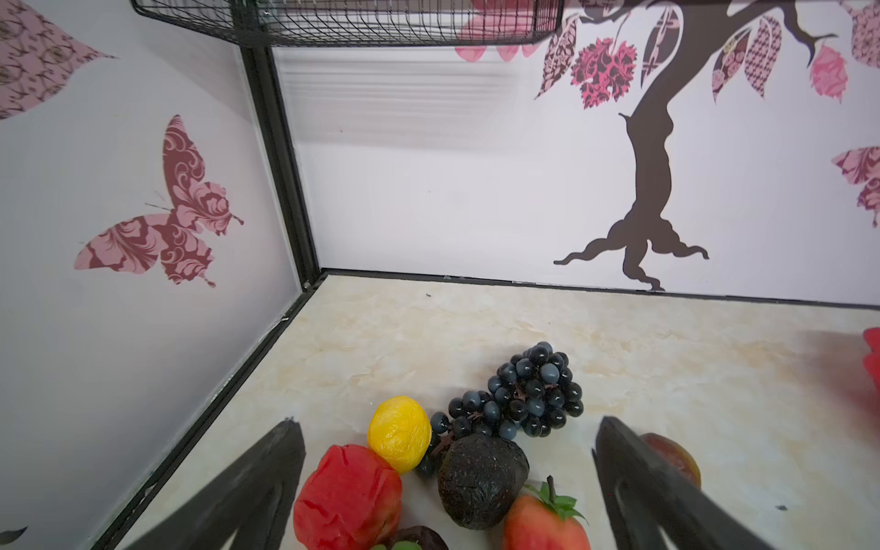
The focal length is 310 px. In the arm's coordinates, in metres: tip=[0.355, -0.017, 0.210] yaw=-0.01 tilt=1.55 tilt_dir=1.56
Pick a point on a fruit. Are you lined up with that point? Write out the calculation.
Fruit: pixel (481, 481)
Spot straight below the gripper: below the picture
Offset right in the picture: about 0.027 m
Offset up in the picture: about 0.068 m
Picture right, in the arm's axes = (cos(yaw), sin(yaw)) = (cos(-0.01), sin(-0.01)) = (1.000, -0.010)
Picture up, in the arm's axes = (-sin(yaw), cos(yaw)) = (0.010, 1.000)
Move = offset right * picture right + offset up * picture up = 0.027 * (1.000, -0.010) + 0.068 * (0.010, 1.000) = (0.028, 0.068) m
Target = tip + move = (0.355, -0.017) + (0.028, 0.068) = (0.383, 0.051) m
Distance to move = sqrt(0.028^2 + 0.068^2) = 0.074 m
Lined up (within 0.02 m)? 0.074 >= 0.02, so no
